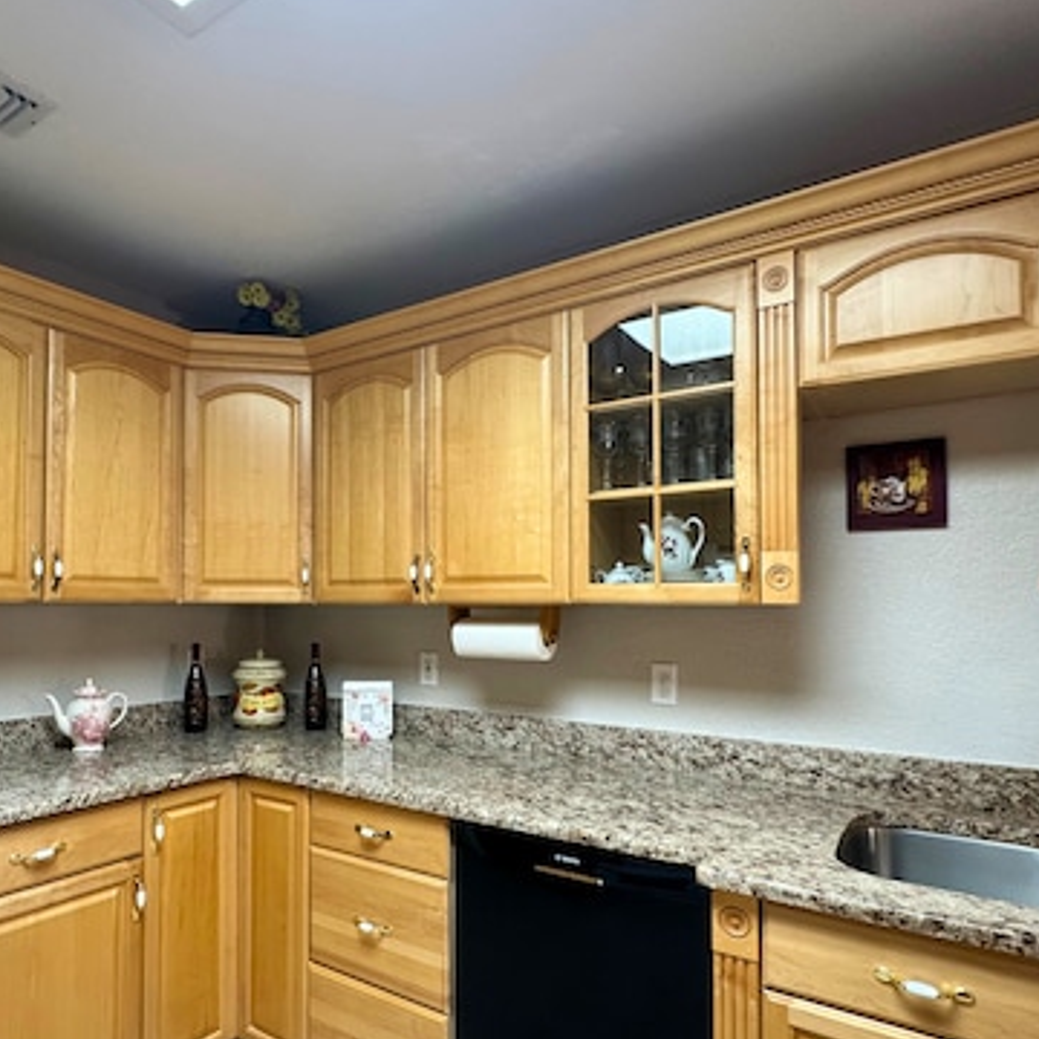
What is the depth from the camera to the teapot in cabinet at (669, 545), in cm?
173.9
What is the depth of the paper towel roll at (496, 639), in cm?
210.9
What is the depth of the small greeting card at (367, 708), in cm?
242.4
